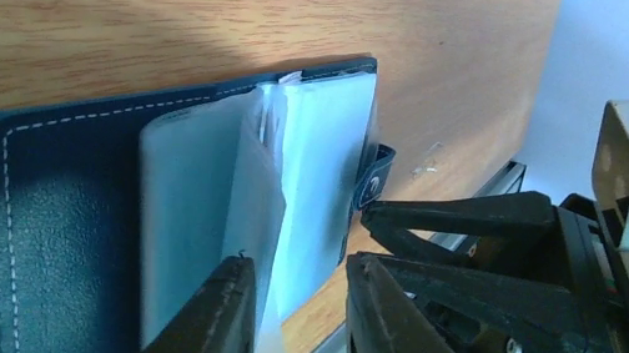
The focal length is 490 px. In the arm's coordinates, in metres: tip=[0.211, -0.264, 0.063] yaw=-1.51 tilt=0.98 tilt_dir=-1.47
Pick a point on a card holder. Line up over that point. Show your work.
Card holder: pixel (61, 172)
Where the gripper would land: (137, 199)
Offset right in the picture ≈ -0.015 m
Offset up in the picture ≈ 0.014 m
Picture right, in the arm's axes = (cos(yaw), sin(yaw)) = (cos(-1.51), sin(-1.51)) = (0.061, -0.998)
Picture up, in the arm's axes = (-sin(yaw), cos(yaw)) = (0.998, 0.061)
Move = offset right · picture right + offset up · picture up = -0.015 · (0.061, -0.998) + 0.014 · (0.998, 0.061) = (0.013, 0.016) m
Target = tip + move = (0.211, -0.264) + (0.013, 0.016) = (0.224, -0.248) m
Length of the move = √(0.013² + 0.016²) = 0.021 m
Lined up already (within 0.02 m)? 0.021 ≥ 0.02, so no
